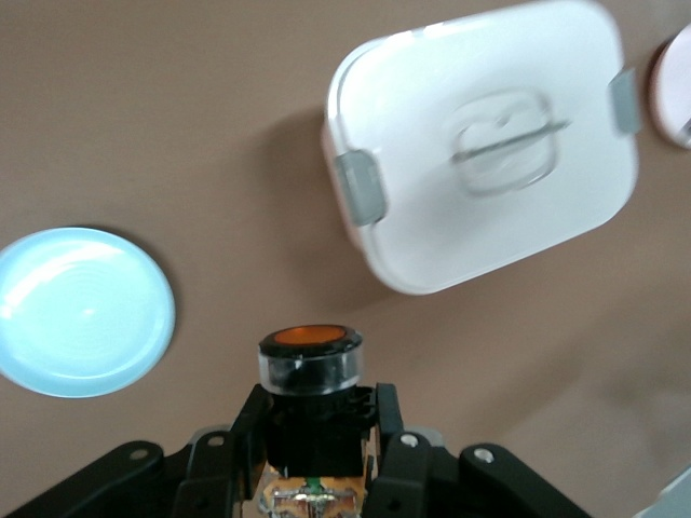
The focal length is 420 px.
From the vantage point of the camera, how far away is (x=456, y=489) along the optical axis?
105 millimetres

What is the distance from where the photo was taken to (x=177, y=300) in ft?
1.591

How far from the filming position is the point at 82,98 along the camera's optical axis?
43.2cm

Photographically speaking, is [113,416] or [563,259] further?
[563,259]

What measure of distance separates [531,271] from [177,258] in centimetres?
49.2

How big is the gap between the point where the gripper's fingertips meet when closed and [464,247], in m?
0.287

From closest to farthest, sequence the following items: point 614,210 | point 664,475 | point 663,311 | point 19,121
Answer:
1. point 19,121
2. point 614,210
3. point 663,311
4. point 664,475

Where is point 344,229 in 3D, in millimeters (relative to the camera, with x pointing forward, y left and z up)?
(531, 5, 43)

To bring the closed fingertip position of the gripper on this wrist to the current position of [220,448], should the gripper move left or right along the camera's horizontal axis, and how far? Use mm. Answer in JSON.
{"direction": "left", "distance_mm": 25}

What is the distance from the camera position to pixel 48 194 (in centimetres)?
43.4

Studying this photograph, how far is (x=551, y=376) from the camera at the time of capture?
660 mm

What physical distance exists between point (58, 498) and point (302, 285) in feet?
1.425

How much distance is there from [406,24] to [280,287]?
0.364m

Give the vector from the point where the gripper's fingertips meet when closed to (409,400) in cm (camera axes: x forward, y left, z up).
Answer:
(42.7, -9.6, -13.2)

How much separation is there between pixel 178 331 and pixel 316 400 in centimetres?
41.2

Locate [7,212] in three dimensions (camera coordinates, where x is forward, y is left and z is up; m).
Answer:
(0.426, 0.351, 0.053)

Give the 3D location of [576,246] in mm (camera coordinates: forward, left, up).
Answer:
(642, -350, 26)

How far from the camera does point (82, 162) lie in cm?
43.9

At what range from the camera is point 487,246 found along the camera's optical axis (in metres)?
0.420

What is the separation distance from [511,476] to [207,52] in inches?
19.64

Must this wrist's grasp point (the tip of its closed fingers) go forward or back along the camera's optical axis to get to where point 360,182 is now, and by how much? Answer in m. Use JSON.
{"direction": "forward", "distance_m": 0.200}

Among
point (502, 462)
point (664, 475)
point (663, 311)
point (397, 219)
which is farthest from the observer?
point (664, 475)

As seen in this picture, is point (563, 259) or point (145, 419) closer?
point (145, 419)

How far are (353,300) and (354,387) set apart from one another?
411mm

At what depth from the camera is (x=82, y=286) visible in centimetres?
44.9

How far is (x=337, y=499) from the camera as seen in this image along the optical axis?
0.124 metres

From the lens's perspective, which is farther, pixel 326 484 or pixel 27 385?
pixel 27 385
